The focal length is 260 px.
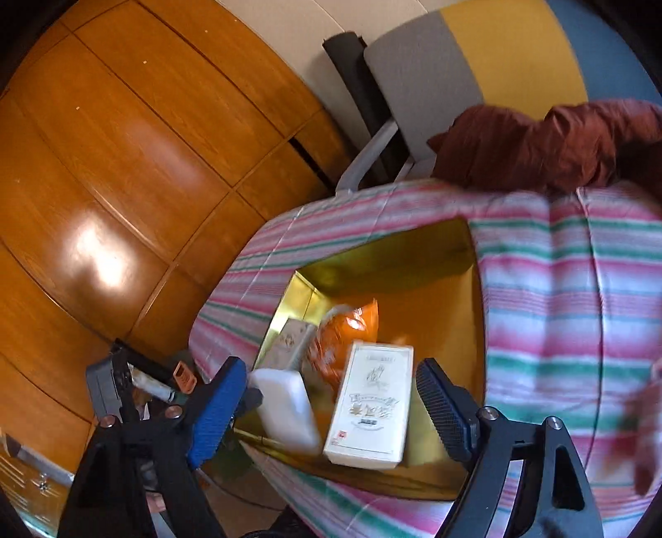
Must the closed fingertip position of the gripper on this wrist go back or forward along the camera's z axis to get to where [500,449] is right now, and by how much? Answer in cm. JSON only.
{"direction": "back", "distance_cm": 7.9}

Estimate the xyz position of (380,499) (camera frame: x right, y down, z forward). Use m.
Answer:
(0.046, 0.192, 0.171)

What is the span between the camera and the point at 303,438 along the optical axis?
228mm

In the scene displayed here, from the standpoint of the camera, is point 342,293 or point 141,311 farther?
point 141,311

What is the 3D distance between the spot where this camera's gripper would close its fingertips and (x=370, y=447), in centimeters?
9.0

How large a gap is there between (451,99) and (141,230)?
1.181 metres

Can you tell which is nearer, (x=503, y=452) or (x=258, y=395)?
(x=503, y=452)

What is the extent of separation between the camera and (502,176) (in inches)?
10.06

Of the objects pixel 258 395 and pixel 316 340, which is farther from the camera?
pixel 316 340

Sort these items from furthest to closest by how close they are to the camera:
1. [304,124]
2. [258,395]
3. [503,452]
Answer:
1. [304,124]
2. [258,395]
3. [503,452]

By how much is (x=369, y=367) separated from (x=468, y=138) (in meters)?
0.351

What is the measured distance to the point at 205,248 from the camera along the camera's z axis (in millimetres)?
894

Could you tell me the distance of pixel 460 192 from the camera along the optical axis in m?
0.346

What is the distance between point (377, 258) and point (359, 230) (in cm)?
13.6

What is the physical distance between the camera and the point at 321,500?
0.200 metres

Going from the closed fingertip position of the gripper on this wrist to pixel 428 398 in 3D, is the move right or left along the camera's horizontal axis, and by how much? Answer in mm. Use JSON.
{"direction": "right", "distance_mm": 41}

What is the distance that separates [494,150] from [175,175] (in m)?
0.998

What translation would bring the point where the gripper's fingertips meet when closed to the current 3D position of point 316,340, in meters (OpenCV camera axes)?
(-0.016, 0.017, 0.138)

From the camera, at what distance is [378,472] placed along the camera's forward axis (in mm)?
195

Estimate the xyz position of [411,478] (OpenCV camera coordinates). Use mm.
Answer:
(73, 168, 174)

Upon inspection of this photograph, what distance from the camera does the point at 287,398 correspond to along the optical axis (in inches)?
8.69

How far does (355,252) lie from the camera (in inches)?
13.90

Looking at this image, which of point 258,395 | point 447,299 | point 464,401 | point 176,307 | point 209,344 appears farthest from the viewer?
point 176,307

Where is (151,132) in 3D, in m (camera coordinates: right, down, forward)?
(-0.689, -0.609, 0.658)

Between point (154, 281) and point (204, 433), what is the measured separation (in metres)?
0.933

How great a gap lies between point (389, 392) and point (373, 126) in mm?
1134

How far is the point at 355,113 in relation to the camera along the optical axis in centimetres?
114.6
